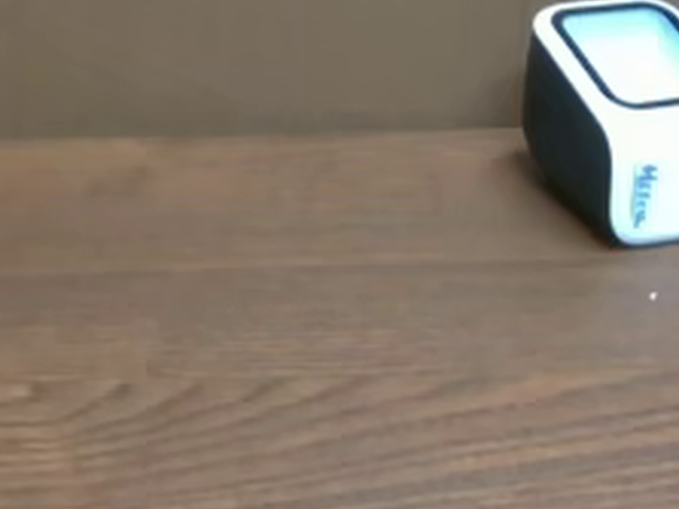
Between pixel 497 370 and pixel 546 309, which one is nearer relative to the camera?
pixel 497 370

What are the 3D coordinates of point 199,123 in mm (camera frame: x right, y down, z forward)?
(-89, -82, 621)

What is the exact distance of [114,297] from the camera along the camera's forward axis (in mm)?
446

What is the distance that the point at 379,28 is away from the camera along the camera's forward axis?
0.598 meters

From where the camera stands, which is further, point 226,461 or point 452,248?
point 452,248

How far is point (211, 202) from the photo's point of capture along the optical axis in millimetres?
531

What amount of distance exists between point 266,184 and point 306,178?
24 mm

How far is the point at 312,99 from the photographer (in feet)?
2.027

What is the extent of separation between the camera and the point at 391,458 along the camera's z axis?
1.166 ft

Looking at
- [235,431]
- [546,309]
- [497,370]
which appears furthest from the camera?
[546,309]

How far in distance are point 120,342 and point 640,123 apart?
26.0cm

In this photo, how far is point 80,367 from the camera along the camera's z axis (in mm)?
398

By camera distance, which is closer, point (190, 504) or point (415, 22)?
point (190, 504)

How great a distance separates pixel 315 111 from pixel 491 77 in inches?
4.32

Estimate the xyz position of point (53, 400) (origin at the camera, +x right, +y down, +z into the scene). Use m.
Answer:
(-0.113, 0.057, 0.379)

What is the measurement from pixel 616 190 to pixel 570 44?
3.30 inches

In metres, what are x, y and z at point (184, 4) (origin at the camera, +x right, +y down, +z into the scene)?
(-0.093, -0.148, 0.584)

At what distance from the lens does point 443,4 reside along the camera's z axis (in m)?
0.594

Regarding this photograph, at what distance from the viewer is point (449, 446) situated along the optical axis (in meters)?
0.363

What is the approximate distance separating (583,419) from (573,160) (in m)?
0.176

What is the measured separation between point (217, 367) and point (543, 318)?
0.144m

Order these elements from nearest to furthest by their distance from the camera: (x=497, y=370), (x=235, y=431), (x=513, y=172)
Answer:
(x=235, y=431) → (x=497, y=370) → (x=513, y=172)

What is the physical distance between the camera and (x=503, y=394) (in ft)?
1.280
